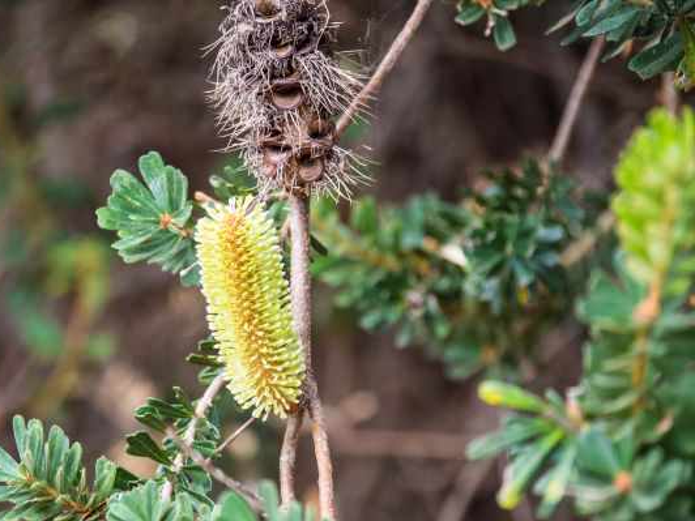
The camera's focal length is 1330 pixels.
From the camera's point of view, which is nearer: the leaf cluster seen at x=463, y=265 or the dried twig seen at x=311, y=380? -> The dried twig.
